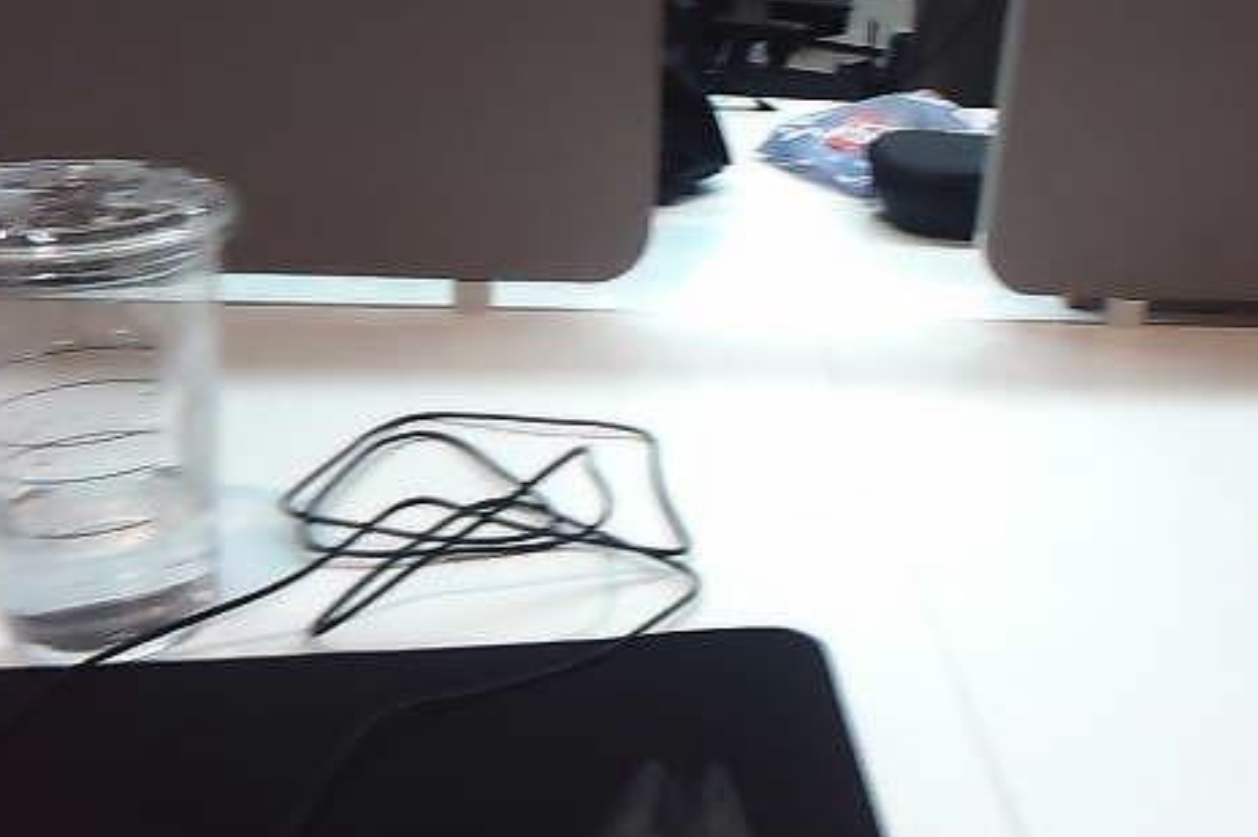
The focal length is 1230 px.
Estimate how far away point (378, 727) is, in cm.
37.4
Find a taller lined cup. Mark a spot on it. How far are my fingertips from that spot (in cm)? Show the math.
Where the fingertips would meet: at (689, 822), depth ≈ 9.6 cm
Taller lined cup: at (71, 404), depth ≈ 36.2 cm
Forward = object depth - fingertip depth = 36.2 - 9.6 = 26.6 cm
Right of the fingertips ≈ -20.5 cm
Down from the fingertips ≈ -1.9 cm
Total distance = √(forward² + right² + down²) = √(26.6² + (-20.5)² + (-1.9)²) = 33.6 cm
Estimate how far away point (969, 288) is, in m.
0.842
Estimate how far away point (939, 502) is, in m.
0.551
